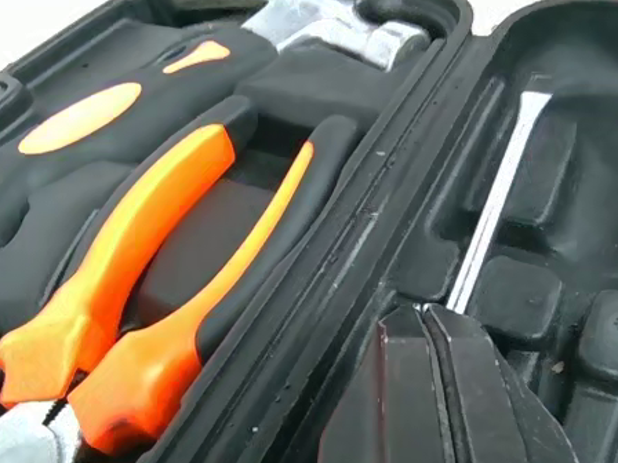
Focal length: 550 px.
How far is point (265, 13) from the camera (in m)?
0.182
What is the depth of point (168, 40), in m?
0.179
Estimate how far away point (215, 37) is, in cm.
17.4
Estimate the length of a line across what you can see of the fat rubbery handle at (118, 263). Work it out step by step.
Actual size ≈ 9.4 cm
Opposite edges: (7, 405), (248, 100)
Apparent size = √((248 - 7)² + (405 - 100)²) = 389 px
